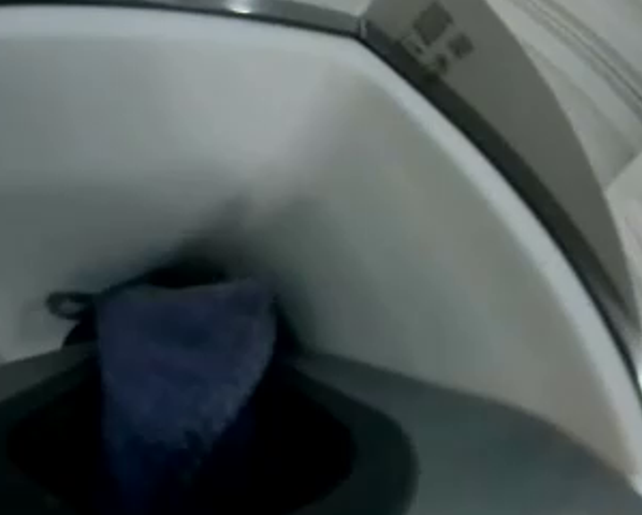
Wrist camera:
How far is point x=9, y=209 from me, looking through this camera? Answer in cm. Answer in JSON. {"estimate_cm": 4.4}
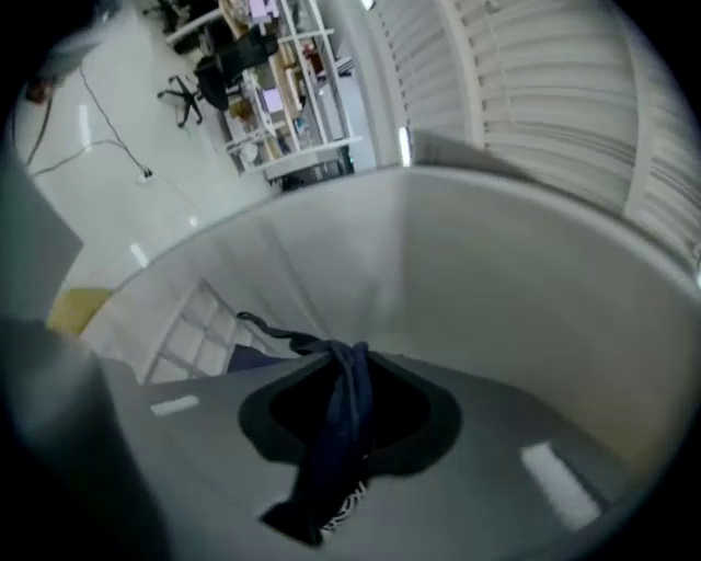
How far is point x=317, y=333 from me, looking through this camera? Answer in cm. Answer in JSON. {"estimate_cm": 19.8}
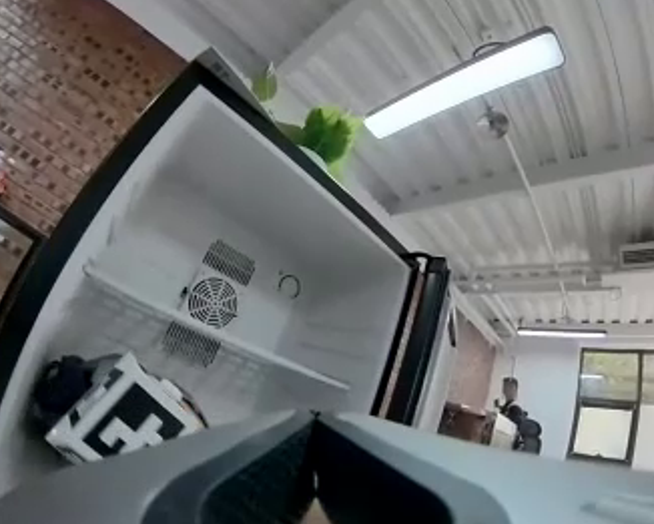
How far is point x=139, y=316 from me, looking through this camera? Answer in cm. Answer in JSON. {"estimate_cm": 39.0}
